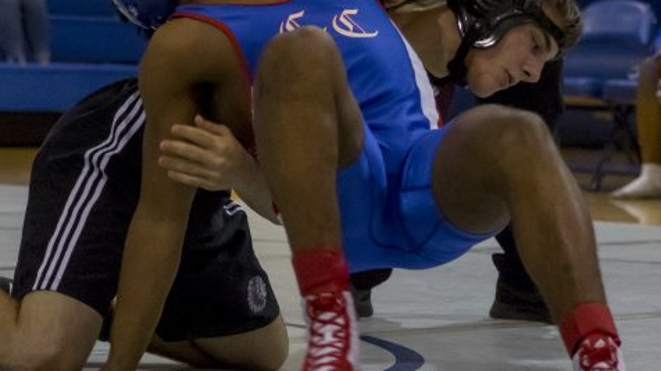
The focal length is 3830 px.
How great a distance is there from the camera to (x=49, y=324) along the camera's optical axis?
18.3ft

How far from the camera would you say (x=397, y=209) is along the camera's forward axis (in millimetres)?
5123

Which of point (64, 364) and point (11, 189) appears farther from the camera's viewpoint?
point (11, 189)

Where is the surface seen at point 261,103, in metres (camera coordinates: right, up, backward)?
(-0.09, 0.10, -4.82)

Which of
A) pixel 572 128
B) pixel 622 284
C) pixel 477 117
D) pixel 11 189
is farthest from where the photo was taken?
pixel 572 128

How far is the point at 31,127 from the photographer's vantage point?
20.8m

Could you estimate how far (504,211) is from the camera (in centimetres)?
491

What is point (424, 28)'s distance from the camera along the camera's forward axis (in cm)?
582

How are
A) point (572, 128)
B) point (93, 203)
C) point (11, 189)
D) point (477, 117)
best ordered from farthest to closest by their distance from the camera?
point (572, 128)
point (11, 189)
point (93, 203)
point (477, 117)

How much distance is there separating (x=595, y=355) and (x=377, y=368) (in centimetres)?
177

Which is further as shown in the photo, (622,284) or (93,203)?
(622,284)

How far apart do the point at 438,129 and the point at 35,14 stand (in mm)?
15659

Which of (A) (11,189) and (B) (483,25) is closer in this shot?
(B) (483,25)

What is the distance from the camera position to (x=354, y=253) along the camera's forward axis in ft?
17.1

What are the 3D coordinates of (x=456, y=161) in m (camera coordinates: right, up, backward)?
(0.16, 0.03, -4.85)

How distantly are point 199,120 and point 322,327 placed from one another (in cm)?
63

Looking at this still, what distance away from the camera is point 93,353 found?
641 centimetres

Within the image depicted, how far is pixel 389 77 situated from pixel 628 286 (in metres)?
3.41

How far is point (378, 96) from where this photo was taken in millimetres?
5356

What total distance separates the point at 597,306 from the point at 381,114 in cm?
92

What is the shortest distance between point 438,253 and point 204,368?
1017mm

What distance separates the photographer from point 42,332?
5.57 m

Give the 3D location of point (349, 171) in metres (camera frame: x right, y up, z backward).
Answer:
(0.02, 0.02, -5.02)
